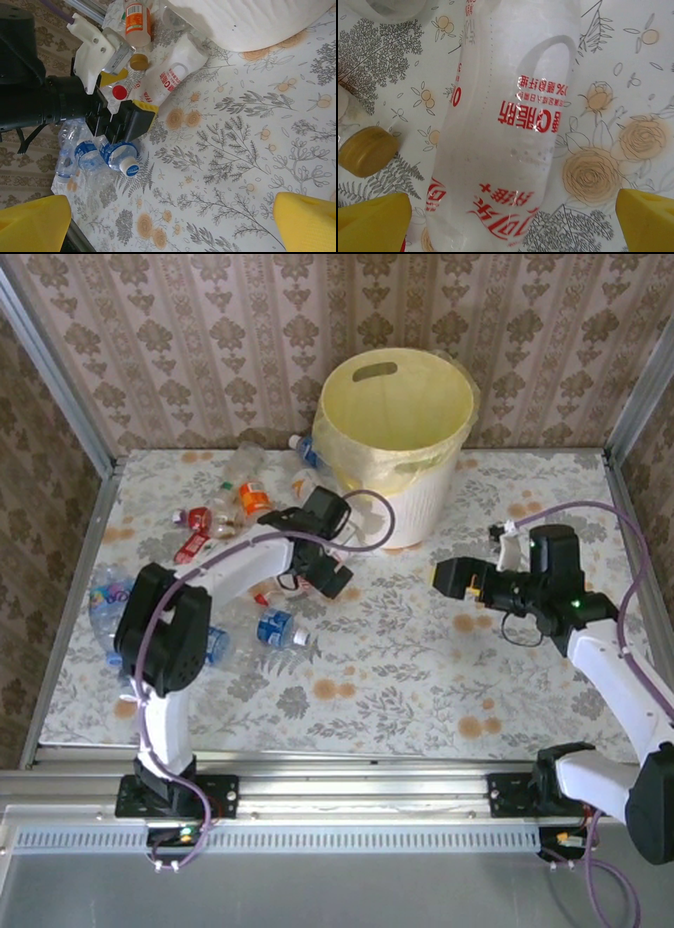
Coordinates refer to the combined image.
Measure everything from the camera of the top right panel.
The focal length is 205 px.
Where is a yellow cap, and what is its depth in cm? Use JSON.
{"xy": [366, 150], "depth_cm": 15.3}
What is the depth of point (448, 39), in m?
0.17
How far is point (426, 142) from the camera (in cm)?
18.1
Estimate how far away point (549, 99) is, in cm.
11.0
